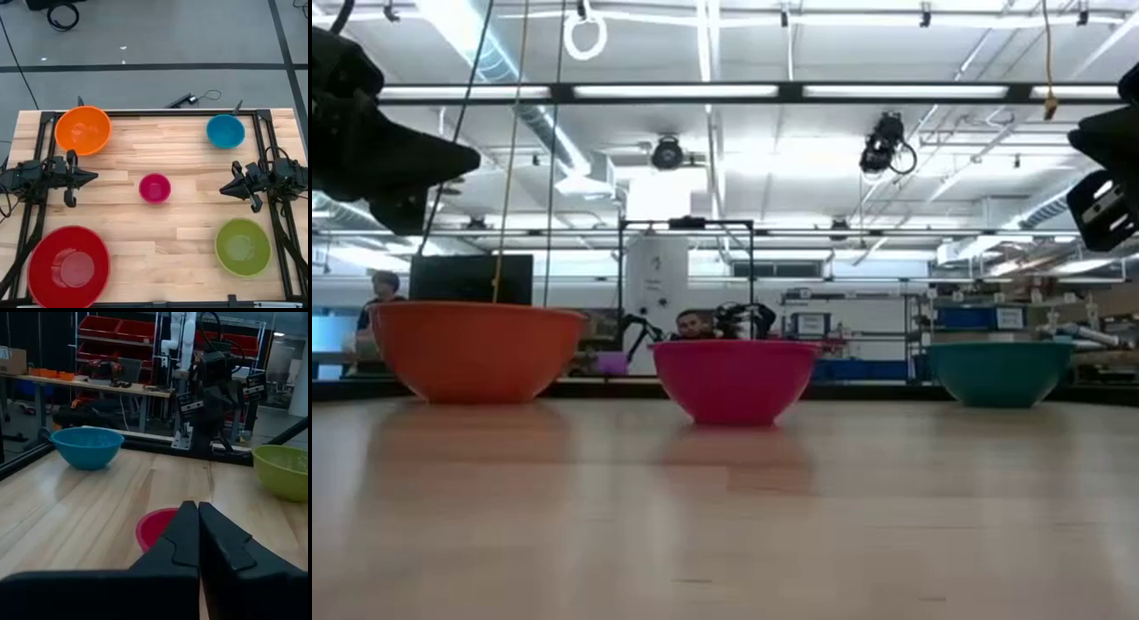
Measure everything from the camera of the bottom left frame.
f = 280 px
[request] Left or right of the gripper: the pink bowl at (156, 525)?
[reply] Hmm, left.
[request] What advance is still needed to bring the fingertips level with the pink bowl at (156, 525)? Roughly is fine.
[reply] Something like 22 cm.
